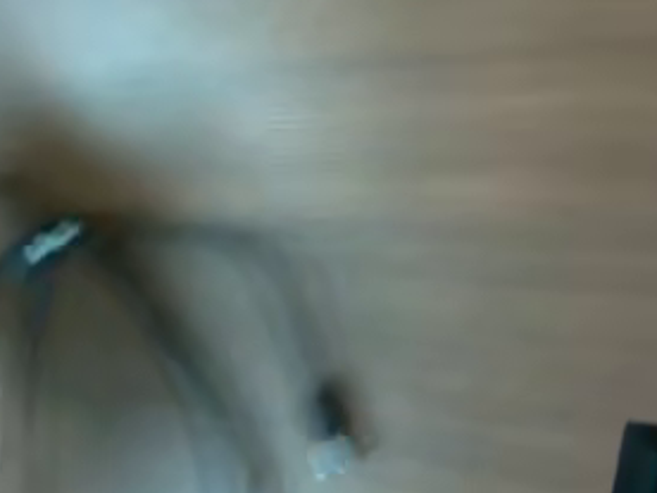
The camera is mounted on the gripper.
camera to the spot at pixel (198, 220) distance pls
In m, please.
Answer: I'd estimate 0.301 meters.
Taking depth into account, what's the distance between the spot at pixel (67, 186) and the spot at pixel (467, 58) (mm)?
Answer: They're about 179 millimeters apart.
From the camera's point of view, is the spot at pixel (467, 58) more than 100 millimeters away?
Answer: Yes.
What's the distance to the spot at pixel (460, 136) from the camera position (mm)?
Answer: About 257 millimeters.
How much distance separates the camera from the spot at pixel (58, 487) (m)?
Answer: Somewhere near 0.349 meters.
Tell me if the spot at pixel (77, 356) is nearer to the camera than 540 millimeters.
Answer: Yes.
